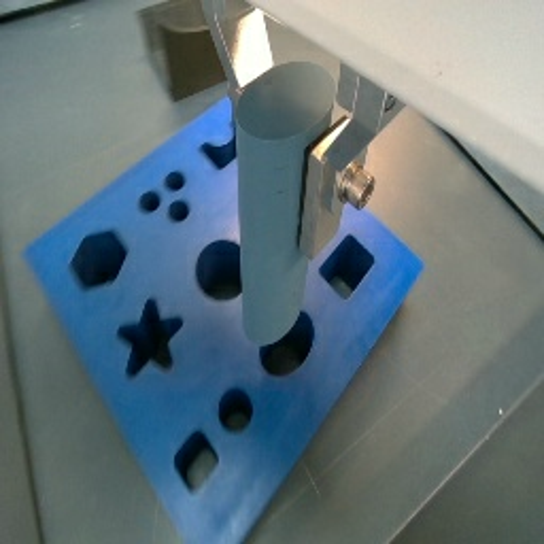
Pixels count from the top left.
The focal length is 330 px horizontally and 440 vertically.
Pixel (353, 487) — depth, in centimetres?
24.6 centimetres
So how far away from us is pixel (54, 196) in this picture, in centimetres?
34.3 centimetres
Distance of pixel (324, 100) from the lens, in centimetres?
11.1 centimetres
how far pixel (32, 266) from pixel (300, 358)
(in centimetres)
21.7 centimetres
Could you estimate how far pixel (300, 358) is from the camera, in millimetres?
280 millimetres
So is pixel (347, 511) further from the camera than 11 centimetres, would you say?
Yes
